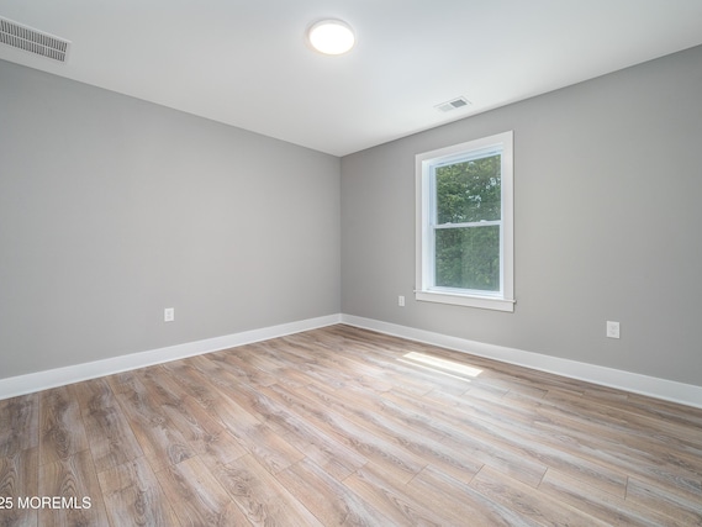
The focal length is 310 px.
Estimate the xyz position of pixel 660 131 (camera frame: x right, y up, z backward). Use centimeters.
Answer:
(215, 91, -207)

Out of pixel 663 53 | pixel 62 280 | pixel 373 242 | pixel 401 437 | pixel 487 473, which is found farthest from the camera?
pixel 373 242

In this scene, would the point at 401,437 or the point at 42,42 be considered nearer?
the point at 401,437

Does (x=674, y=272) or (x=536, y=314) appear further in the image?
(x=536, y=314)

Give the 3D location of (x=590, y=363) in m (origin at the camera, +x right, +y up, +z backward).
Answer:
(1.89, -0.79, -2.37)

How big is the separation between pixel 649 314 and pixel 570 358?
633mm

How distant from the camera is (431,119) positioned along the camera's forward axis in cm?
315

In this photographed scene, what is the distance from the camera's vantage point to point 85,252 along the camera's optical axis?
2614 millimetres

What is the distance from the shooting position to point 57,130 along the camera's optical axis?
2.50 metres

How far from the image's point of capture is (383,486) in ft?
4.48

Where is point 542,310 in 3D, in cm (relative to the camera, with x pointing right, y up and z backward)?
(166, -41, -262)

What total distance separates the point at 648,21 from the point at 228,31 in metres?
2.53

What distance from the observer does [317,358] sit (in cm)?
303

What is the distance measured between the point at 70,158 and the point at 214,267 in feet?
4.59

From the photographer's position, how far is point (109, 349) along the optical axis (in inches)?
107

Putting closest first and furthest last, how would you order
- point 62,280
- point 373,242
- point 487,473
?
point 487,473, point 62,280, point 373,242

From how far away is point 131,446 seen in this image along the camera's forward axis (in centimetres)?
171

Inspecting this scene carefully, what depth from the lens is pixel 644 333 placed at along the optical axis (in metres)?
2.14

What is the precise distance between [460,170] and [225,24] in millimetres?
2439

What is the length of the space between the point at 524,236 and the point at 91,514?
3.21 metres

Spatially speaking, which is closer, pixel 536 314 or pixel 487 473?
pixel 487 473

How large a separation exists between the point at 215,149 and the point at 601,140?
11.4 feet

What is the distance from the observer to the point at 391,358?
2999mm
